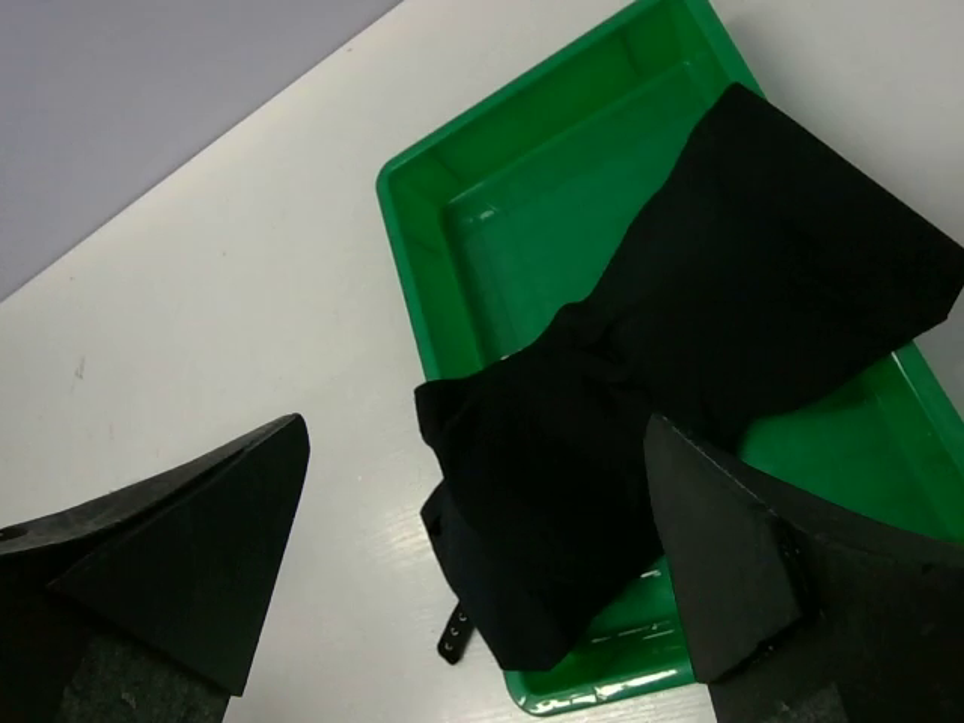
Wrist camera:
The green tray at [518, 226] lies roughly 315 mm from the fingertips.
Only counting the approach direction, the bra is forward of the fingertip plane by 127 mm.
